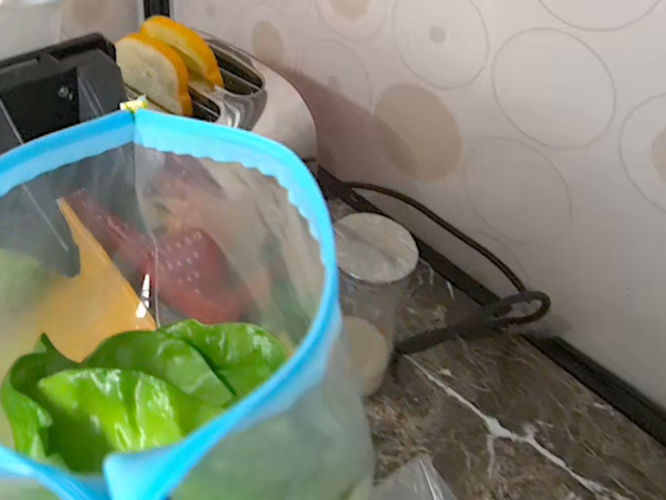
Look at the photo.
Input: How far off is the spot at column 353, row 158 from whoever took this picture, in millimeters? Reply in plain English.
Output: The z-distance from the camera to the spot at column 353, row 158 is 882 millimeters.
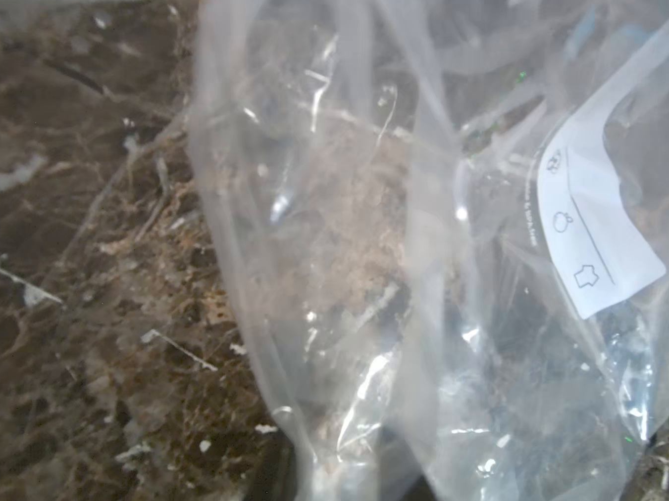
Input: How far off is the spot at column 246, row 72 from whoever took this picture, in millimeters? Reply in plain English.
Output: The z-distance from the camera to the spot at column 246, row 72 is 117 millimeters.
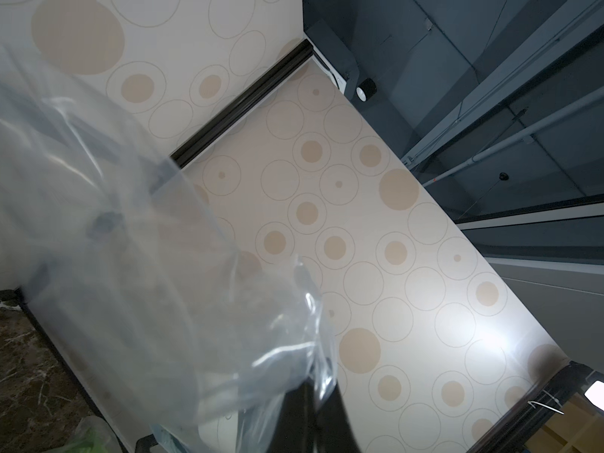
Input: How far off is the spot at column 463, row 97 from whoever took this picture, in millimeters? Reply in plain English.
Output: The z-distance from the camera to the spot at column 463, row 97 is 2276 millimeters.
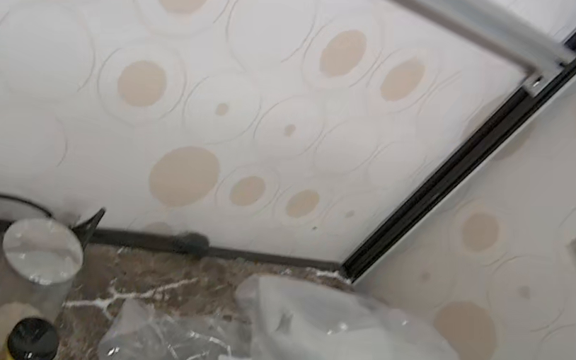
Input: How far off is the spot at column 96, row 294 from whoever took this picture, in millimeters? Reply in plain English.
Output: The z-distance from the camera to the spot at column 96, row 294 is 558 millimeters.
